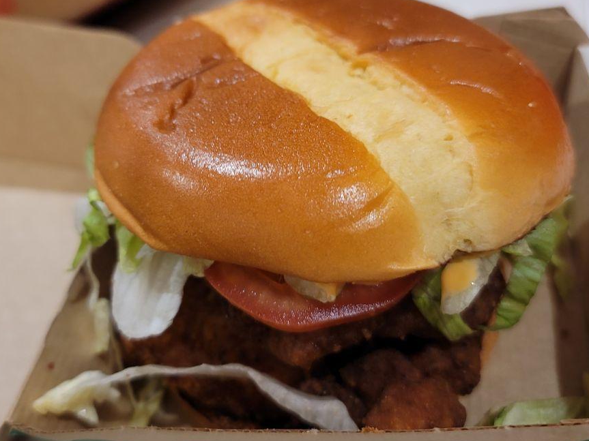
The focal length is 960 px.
1. Actual length of the shredded lettuce at column 272, row 388, please.
7.3cm
2. Depth estimate for the tomato slice at column 297, row 306, please.
22.1cm
